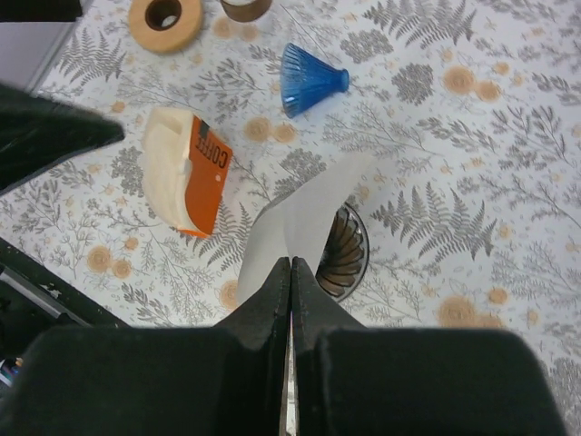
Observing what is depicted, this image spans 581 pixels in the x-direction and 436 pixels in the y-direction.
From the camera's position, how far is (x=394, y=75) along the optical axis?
1.644 ft

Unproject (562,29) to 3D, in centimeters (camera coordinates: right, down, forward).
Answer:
(36.2, -26.0, 47.6)

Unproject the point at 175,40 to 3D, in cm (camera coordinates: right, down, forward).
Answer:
(-17.9, -27.5, 53.4)

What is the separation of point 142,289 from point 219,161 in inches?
8.48

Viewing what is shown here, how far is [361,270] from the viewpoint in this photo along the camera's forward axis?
0.351 m

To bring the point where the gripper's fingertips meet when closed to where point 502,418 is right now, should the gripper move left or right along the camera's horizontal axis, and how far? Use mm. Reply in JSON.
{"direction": "right", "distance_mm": 18}

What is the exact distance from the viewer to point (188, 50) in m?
0.558

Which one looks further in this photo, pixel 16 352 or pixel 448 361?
pixel 16 352

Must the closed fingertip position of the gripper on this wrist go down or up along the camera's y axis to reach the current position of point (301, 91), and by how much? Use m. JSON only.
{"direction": "up", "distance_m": 0.186}

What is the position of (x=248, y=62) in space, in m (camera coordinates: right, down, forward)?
(-0.070, -0.243, 0.539)

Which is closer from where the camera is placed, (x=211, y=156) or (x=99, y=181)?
(x=211, y=156)

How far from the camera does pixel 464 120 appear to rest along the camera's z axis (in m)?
0.478

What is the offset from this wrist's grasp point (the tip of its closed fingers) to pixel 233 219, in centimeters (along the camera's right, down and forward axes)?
(-8.4, -2.3, 35.6)

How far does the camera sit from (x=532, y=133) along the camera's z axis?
0.462m

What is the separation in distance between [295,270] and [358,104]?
1.408 ft

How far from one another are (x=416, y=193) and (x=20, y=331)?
0.574 metres

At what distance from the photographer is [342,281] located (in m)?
0.351

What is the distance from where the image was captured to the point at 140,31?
546 mm

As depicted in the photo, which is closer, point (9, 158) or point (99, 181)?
point (9, 158)

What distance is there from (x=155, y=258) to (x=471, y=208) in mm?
440

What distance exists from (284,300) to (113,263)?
0.502 m

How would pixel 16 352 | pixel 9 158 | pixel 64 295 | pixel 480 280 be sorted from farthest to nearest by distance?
pixel 64 295 > pixel 16 352 > pixel 480 280 > pixel 9 158

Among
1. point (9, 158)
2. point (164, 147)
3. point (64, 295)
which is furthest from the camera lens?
point (64, 295)

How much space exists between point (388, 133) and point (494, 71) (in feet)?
0.549

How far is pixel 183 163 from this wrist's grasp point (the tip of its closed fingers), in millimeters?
298

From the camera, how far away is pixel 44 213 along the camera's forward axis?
1.817 feet

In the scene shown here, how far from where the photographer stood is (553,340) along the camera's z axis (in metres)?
0.423
